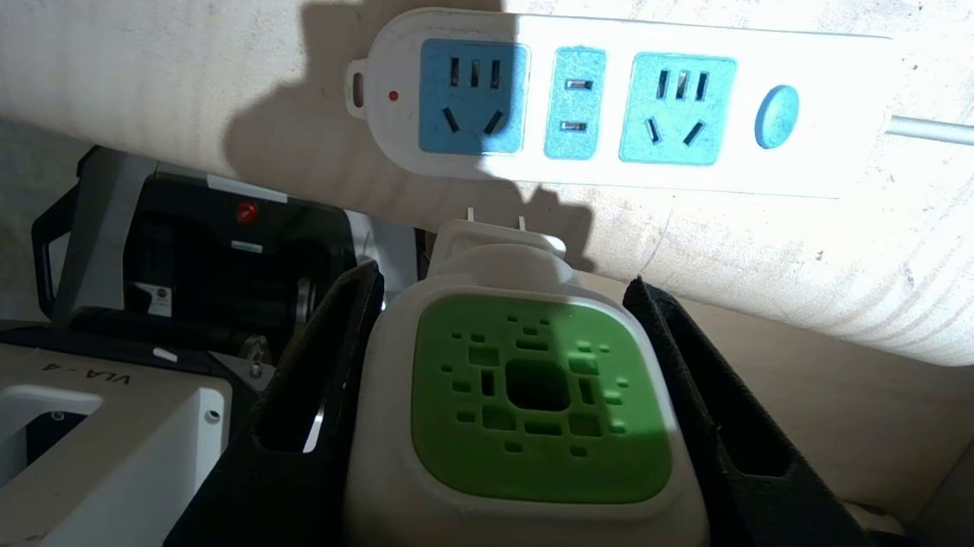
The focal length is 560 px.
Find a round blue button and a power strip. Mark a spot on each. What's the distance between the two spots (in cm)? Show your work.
Round blue button: at (778, 113), depth ≈ 19.4 cm
Power strip: at (501, 96), depth ≈ 19.0 cm
Offset in the image plane ≈ 9.7 cm
Depth offset = 19.4 − 19.0 = 0.4 cm
Total distance = √(offset in the image plane² + depth offset²) = √(9.7² + 0.4²) = 9.7 cm
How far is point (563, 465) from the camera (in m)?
0.07
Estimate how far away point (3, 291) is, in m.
1.05
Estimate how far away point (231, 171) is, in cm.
24.1
